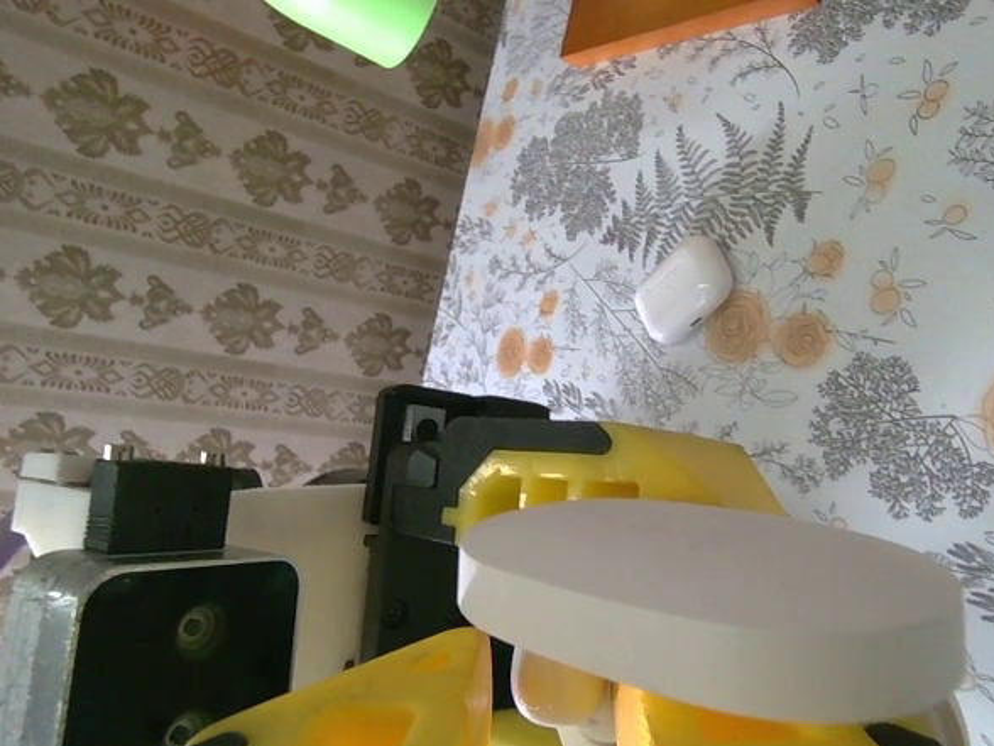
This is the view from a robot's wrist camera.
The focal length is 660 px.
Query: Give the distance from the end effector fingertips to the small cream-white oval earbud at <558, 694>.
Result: It's 0.6 centimetres.
